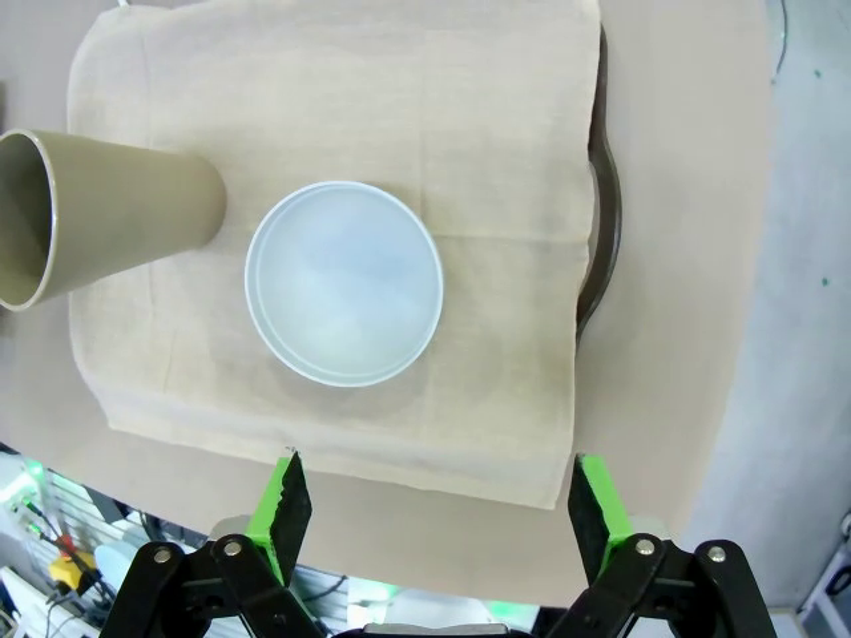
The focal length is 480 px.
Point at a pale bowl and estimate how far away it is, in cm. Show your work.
Position in the image: (343, 282)
Edge pixels: (344, 182), (344, 387)
Apparent size = 387 − 182 = 205 px
Actual size ≈ 11.4 cm
Depth = focal length × actual size / apparent size = 480 × 11.4 / 205 = 26.7 cm
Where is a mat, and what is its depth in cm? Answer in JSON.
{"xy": [400, 108], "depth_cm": 27.4}
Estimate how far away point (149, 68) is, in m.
0.282
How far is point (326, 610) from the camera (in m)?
0.587
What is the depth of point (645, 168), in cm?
26.7
